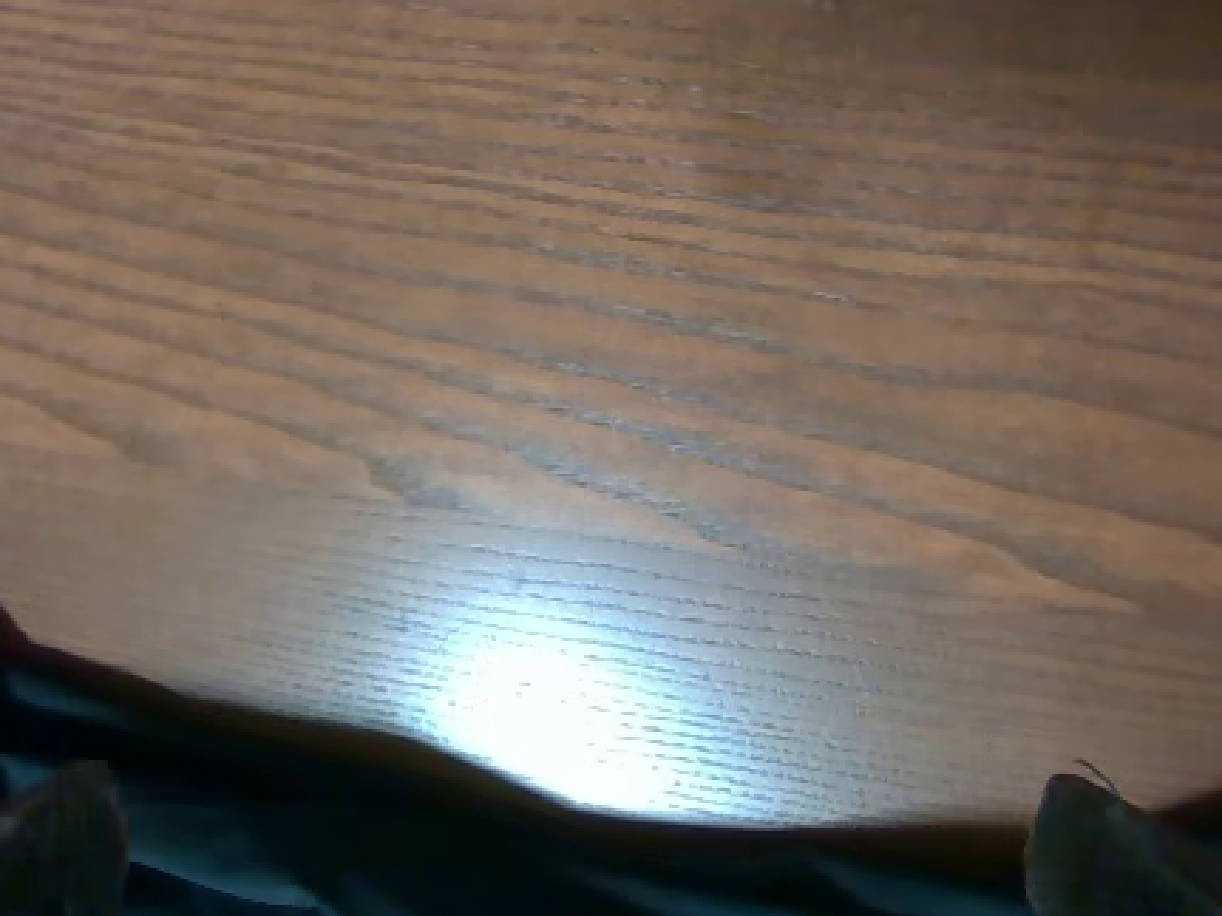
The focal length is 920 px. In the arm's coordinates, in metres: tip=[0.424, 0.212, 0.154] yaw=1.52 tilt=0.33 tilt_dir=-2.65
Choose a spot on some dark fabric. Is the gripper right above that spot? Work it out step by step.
Dark fabric: pixel (361, 889)
Spot straight below the gripper: (681, 549)
Offset right in the picture ≈ -0.091 m
Offset up in the picture ≈ -0.103 m
Picture right, in the arm's axes = (cos(yaw), sin(yaw)) = (cos(1.52), sin(1.52)) = (0.051, 0.999)
Picture up, in the arm's axes = (-sin(yaw), cos(yaw)) = (-0.999, 0.051)
Move = offset right × picture right + offset up × picture up = -0.091 × (0.051, 0.999) + (-0.103) × (-0.999, 0.051) = (0.098, -0.096) m
Target = tip + move = (0.424, 0.212) + (0.098, -0.096) = (0.522, 0.116) m
Distance to move = √(0.098² + (-0.096)²) = 0.137 m
Lined up (within 0.02 m)? 0.137 ≥ 0.02, so no
